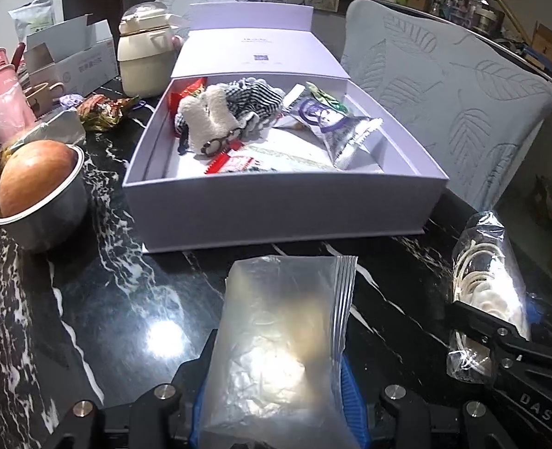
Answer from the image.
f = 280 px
Looking through the camera, the open lilac box @ (287, 210) is about 18.1 centimetres away.
From the camera's viewpoint, the closer of the frosted zip bag @ (282, 343) and the cream kettle @ (143, 57) is the frosted zip bag.
Of the two, the point at (247, 27) and the black marble table @ (103, 303), the one nearest the camera is the black marble table @ (103, 303).
The distance from the point at (338, 86) to the onion @ (38, 192) is 34.4 centimetres.
In this photo, of the onion @ (38, 192) and the point at (338, 86), the more distant one is the point at (338, 86).
The range from the camera to the point at (438, 396) is 12.5 centimetres.
Along the camera's viewing axis, the point at (364, 407) is 6.7 centimetres out.
Measured in 3D, the distance from the cream kettle @ (143, 57) to the open lilac box @ (287, 210) is 35.7 centimetres.
